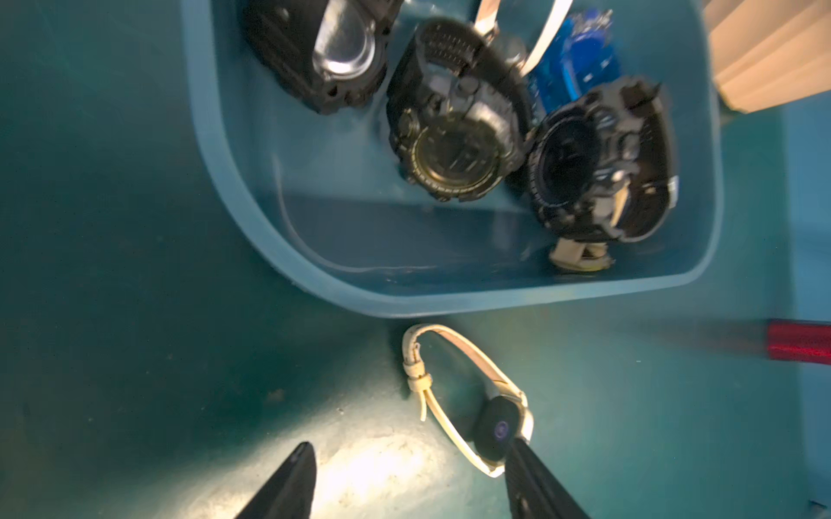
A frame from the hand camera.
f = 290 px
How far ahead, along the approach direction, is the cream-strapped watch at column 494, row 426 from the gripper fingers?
4.0 cm from the fingertips.
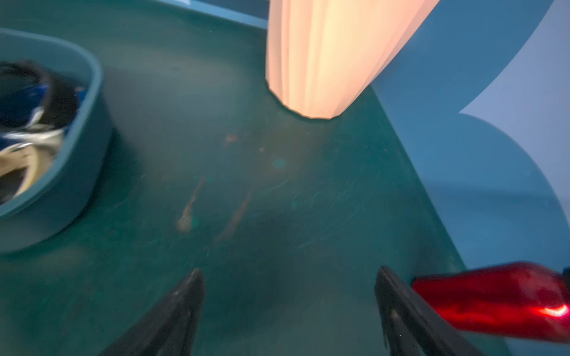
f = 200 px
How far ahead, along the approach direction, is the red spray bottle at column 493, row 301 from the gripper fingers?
3.9 cm from the fingertips.
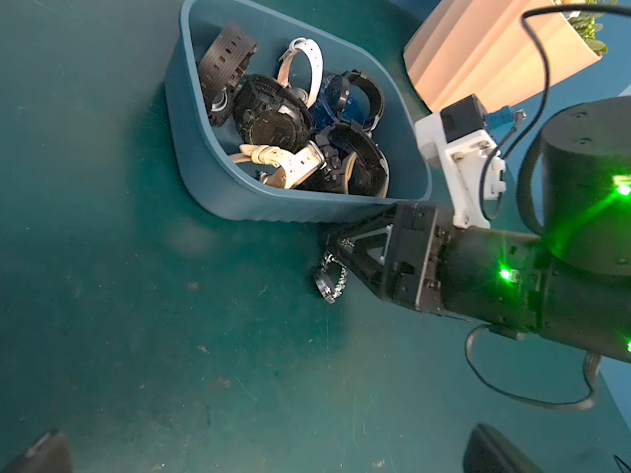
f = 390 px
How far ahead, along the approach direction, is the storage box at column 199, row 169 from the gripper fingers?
17.4 cm from the fingertips.
